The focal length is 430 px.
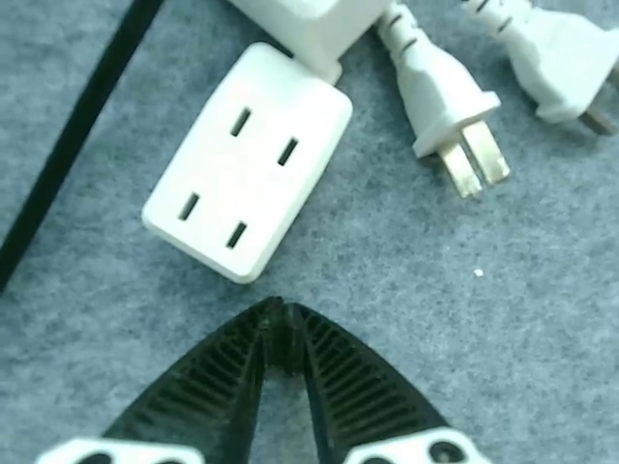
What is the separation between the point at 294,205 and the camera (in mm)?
102

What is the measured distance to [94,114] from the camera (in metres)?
0.116

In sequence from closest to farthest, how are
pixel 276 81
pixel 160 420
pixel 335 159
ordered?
pixel 160 420 < pixel 276 81 < pixel 335 159

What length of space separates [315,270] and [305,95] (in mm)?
47

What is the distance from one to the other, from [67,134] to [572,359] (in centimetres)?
15.3

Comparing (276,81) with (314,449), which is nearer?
(276,81)

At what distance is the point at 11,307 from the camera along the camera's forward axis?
0.386 ft

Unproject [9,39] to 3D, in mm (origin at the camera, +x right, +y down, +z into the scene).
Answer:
(-82, -51, 114)

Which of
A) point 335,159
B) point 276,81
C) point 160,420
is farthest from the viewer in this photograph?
point 335,159

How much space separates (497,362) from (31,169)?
13.8cm

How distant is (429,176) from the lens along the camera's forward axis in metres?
0.122

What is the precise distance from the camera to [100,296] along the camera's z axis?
11.9 centimetres

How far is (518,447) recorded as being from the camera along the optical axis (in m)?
0.126

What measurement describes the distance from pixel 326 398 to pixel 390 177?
0.204 ft

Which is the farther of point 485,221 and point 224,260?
point 485,221

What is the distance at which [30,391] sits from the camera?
0.391 feet

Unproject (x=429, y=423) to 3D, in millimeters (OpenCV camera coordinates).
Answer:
(20, 35, 80)

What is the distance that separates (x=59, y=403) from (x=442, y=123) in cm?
12.5

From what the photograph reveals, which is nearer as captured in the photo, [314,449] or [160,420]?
[160,420]

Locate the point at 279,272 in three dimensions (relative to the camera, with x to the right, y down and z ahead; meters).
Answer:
(-0.012, 0.011, 0.121)

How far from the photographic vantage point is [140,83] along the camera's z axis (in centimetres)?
11.6

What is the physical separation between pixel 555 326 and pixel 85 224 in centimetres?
13.4

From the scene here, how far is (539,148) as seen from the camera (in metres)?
0.123
